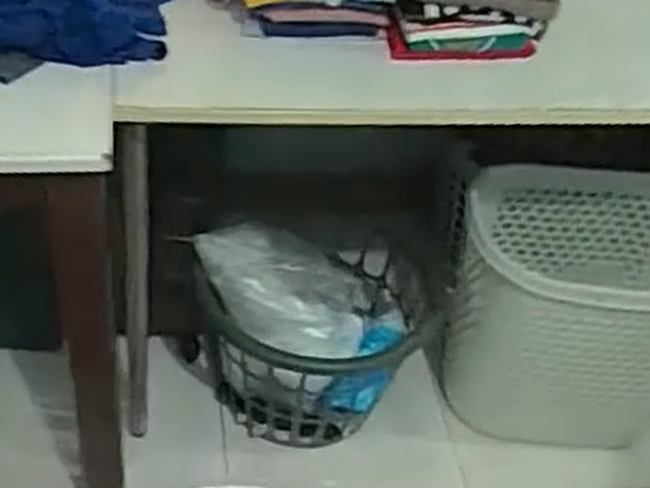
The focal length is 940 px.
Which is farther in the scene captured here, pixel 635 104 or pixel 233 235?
pixel 233 235

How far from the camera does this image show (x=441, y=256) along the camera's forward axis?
6.109 ft

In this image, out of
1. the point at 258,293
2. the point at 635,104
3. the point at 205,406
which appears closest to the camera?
the point at 635,104

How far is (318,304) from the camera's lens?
1426 millimetres

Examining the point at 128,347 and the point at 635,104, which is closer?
the point at 635,104

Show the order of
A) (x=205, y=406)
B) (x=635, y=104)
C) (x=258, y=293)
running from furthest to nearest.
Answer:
(x=205, y=406) → (x=258, y=293) → (x=635, y=104)

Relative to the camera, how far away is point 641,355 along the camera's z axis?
148.1cm

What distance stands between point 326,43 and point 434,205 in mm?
578

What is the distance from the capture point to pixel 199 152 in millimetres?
1781

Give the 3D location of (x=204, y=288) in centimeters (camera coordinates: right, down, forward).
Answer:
(-19.4, 7.2, 149.3)

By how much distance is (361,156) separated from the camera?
5.814 ft

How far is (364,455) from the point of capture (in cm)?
157.3

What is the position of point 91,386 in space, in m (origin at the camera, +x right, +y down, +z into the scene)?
(-0.342, 0.209, 1.350)

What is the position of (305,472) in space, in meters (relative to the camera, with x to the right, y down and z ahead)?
(-0.033, 0.377, 1.540)

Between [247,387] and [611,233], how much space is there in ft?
2.179

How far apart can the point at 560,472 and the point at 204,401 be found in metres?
0.614

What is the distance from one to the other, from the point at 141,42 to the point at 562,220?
809 mm

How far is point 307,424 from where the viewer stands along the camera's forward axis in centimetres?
151.7

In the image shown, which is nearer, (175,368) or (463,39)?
(463,39)

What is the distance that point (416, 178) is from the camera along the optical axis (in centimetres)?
177.3

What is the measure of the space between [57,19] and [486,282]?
75.3 centimetres

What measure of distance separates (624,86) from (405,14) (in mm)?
292

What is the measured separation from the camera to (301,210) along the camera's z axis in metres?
1.819
